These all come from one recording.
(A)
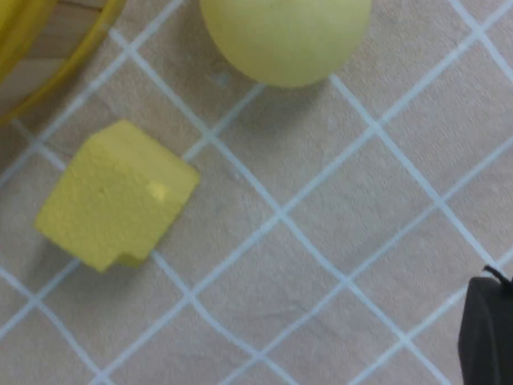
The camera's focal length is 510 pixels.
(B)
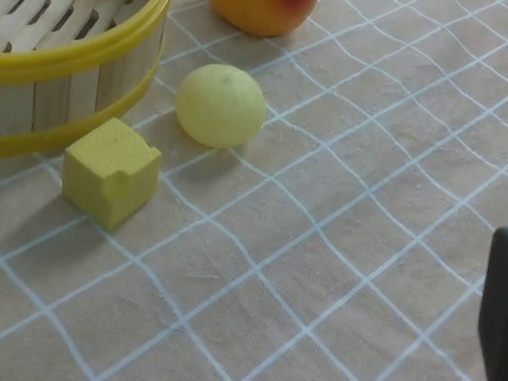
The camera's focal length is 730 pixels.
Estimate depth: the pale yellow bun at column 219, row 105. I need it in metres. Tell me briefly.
Maybe 0.422 m.

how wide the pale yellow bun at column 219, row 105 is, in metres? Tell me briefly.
Somewhere near 0.056 m.

